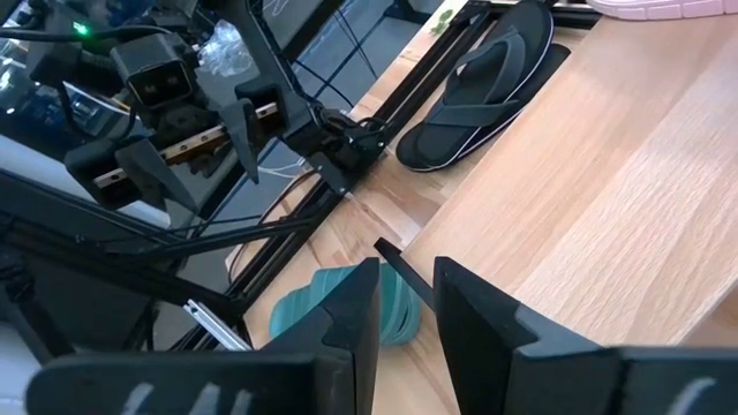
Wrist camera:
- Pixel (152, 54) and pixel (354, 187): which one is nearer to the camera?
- Pixel (152, 54).
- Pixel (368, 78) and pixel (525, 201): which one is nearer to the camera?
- Pixel (525, 201).
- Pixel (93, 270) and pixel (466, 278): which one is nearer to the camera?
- Pixel (466, 278).
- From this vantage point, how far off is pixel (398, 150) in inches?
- 25.0 in.
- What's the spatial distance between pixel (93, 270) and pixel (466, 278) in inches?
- 24.7 in.
